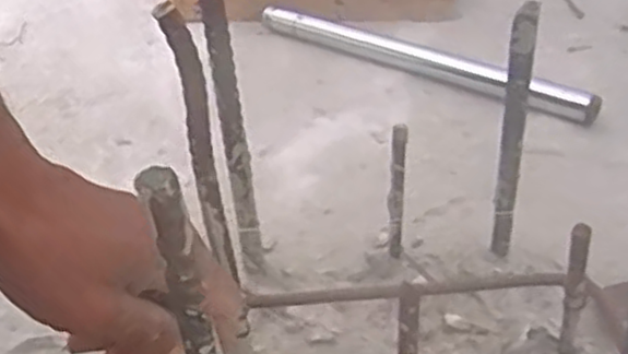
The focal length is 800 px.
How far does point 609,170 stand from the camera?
2.195ft

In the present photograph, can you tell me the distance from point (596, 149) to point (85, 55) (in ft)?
1.82

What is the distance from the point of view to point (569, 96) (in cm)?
71.7

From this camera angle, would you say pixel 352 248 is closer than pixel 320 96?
Yes

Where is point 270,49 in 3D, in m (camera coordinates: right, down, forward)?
(-0.047, -0.137, 0.864)

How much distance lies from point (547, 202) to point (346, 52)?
0.28 metres

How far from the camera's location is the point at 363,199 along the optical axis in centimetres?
64.7

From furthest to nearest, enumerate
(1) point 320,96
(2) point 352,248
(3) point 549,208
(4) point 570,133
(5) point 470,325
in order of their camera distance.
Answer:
1. (1) point 320,96
2. (4) point 570,133
3. (3) point 549,208
4. (2) point 352,248
5. (5) point 470,325

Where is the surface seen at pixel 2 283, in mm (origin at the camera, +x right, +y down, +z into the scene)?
(-138, 47, 353)

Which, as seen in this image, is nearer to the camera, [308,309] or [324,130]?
[308,309]

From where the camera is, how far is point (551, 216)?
0.65 meters

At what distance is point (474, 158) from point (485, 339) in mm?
222

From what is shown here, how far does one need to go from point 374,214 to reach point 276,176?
0.10 meters

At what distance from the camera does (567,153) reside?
701 mm

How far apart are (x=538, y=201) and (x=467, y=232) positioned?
0.303 ft

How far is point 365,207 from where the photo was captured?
637 mm

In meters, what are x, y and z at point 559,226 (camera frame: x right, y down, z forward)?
(0.194, 0.039, 0.630)

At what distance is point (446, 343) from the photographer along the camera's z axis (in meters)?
0.51

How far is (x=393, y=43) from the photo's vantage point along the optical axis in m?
0.81

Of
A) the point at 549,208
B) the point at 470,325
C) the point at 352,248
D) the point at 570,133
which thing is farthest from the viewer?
the point at 570,133

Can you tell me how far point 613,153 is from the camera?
683 millimetres

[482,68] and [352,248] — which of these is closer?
[352,248]

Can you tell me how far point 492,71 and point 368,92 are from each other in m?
0.12
